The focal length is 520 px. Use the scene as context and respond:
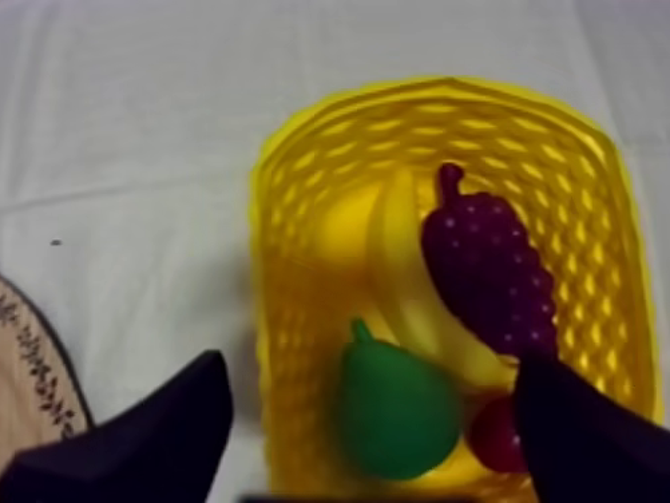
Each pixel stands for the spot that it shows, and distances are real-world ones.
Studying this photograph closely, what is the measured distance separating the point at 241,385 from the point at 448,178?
0.175 meters

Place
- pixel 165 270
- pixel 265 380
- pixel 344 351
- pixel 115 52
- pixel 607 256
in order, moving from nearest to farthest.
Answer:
pixel 265 380, pixel 607 256, pixel 344 351, pixel 165 270, pixel 115 52

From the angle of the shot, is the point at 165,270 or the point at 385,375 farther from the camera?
the point at 165,270

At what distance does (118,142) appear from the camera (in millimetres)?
339

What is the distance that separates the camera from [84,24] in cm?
36.2

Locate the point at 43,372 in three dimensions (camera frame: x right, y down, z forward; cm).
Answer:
(-19.2, 7.7, 29.5)

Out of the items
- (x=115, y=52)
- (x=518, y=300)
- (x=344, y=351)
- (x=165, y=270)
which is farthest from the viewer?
(x=115, y=52)

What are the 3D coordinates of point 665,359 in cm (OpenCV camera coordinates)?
(22.6, 7.5, 30.1)

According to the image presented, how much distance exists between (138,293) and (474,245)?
0.682ft

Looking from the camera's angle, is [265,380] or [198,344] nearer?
[265,380]

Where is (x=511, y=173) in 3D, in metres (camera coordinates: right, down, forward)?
(0.104, -0.047, 0.295)

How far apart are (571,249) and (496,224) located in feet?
0.155

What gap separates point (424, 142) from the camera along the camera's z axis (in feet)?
0.930

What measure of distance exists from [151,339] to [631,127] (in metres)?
0.371

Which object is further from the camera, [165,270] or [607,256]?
[165,270]

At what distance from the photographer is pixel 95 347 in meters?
0.309

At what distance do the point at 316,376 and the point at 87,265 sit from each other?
174 millimetres

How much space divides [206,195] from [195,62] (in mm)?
105

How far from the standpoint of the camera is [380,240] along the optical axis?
305 mm

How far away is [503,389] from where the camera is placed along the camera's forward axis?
282 mm

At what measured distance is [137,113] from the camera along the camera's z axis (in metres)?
0.343

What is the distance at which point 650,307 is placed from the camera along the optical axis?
212 mm

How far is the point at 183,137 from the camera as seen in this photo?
13.32 inches
